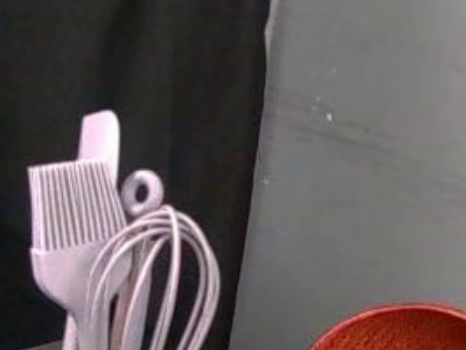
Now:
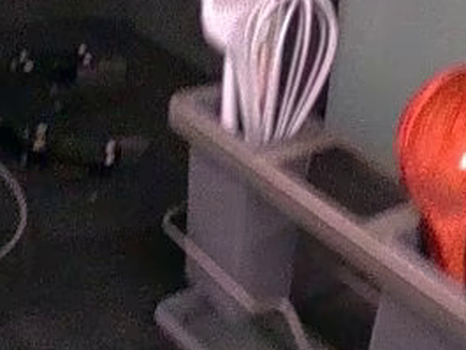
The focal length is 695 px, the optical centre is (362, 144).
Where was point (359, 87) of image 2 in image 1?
[271, 293]
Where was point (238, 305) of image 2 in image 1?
out of view
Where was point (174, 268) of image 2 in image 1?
out of view
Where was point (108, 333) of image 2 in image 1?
out of view
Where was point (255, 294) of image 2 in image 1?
out of view
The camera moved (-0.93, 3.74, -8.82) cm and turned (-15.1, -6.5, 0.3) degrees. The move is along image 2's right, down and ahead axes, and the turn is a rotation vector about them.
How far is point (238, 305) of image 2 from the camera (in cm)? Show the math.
Same point in image 1: out of view, so can't triangulate
Depth by eye ≈ 39.5 cm
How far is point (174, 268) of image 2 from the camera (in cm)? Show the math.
Same point in image 1: out of view, so can't triangulate
Depth by eye ≈ 50.3 cm
